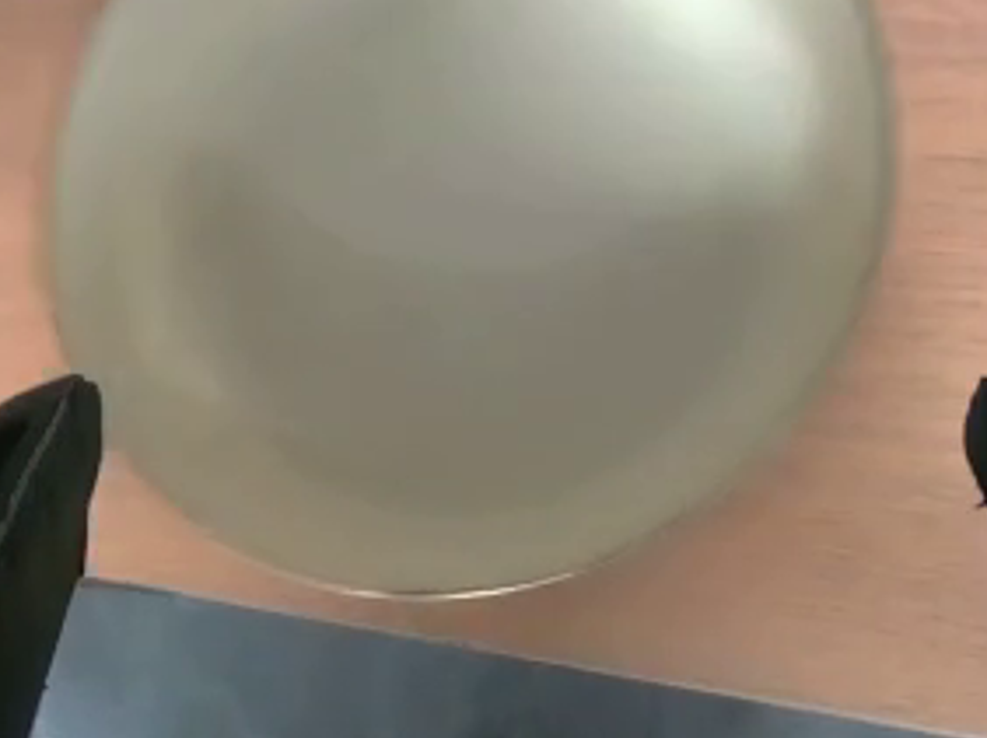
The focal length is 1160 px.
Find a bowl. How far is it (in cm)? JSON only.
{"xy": [474, 194], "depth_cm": 20.8}
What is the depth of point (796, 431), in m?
0.19
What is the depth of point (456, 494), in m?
0.20
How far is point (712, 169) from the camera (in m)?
0.20
